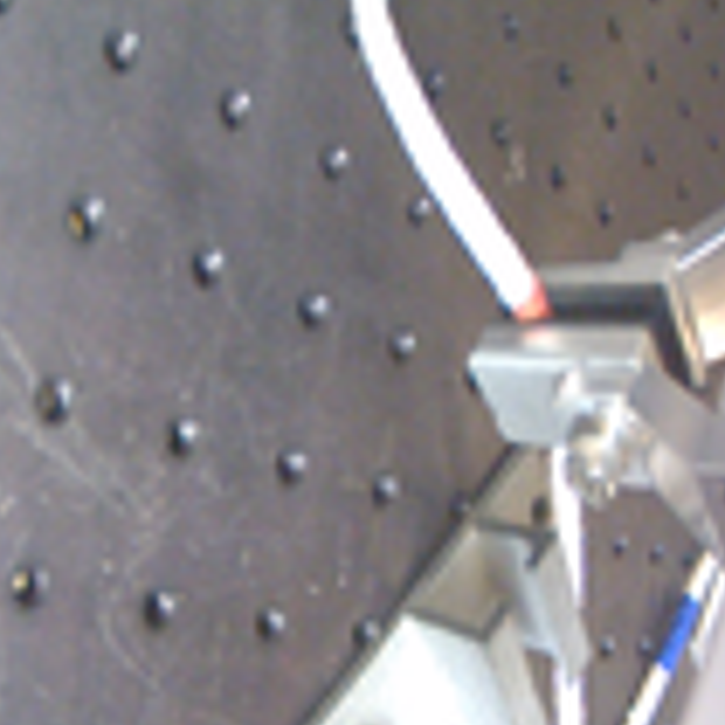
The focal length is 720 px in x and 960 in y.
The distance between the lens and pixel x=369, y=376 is 0.16 m.
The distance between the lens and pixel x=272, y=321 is 0.14 m.
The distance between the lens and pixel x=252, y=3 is 0.14 m.
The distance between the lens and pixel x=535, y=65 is 0.20 m.
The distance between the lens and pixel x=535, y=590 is 0.16 m.
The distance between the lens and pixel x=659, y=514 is 0.24 m.
